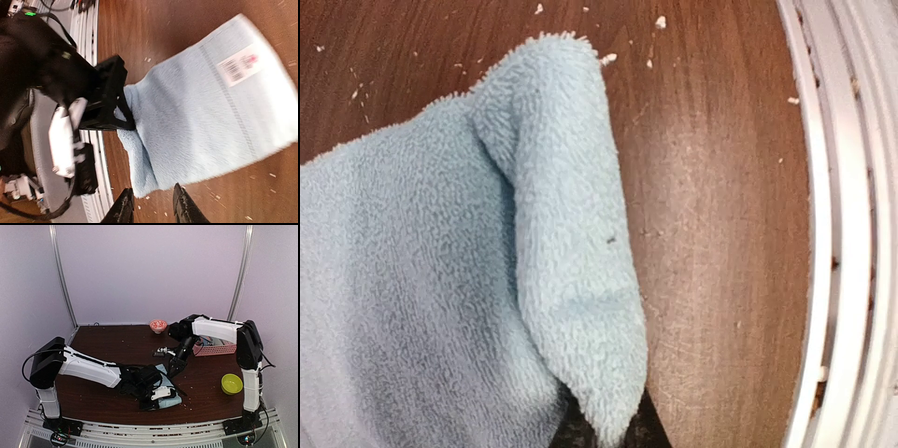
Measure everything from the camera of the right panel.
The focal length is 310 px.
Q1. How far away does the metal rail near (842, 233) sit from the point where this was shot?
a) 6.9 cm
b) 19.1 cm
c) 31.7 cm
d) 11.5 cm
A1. d)

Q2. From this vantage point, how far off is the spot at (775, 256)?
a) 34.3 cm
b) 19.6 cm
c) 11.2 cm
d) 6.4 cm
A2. c)

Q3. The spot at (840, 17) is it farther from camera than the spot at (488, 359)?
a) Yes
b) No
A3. a)

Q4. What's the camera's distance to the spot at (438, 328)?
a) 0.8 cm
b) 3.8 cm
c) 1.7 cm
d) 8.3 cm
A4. d)

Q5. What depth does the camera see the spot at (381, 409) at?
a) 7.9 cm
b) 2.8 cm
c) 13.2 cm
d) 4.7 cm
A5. a)

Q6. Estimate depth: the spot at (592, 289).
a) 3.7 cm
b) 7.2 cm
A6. b)

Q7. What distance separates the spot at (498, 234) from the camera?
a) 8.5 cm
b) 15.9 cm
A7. a)

